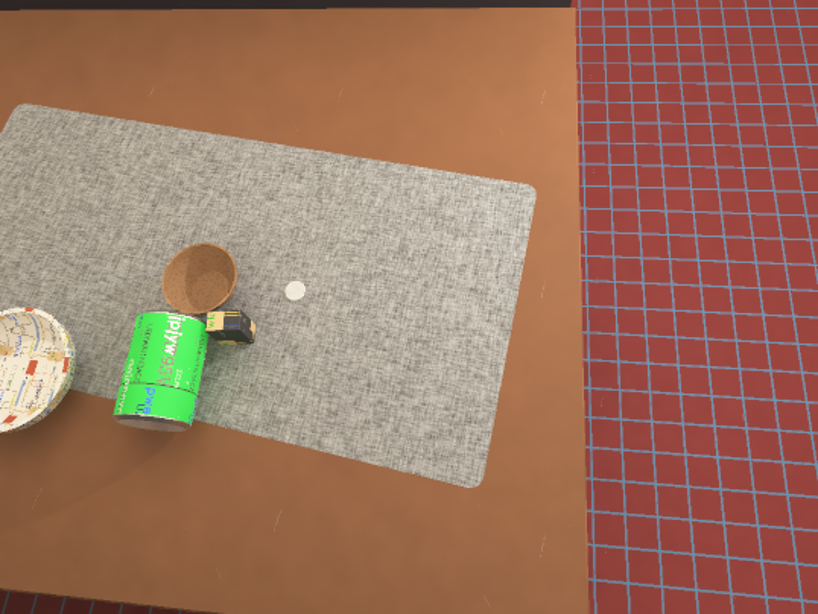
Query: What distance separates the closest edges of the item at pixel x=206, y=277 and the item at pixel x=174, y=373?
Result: 0.6 cm
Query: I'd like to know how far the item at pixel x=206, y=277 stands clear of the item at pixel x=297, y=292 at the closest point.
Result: 5.3 cm
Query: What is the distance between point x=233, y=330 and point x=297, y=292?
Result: 9.0 cm
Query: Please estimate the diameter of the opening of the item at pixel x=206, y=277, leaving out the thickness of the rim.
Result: 7.8 cm
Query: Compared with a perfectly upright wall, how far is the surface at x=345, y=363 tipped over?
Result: 90°
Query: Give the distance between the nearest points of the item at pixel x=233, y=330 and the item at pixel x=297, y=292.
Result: 4.5 cm
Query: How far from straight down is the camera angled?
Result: 20°
